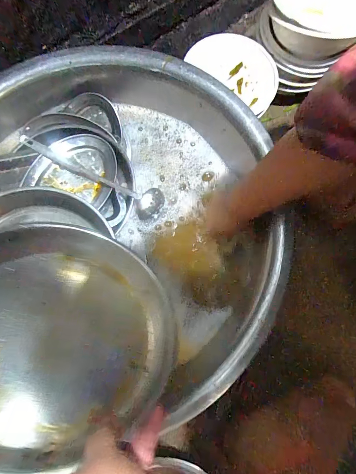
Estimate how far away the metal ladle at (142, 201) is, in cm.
53.1
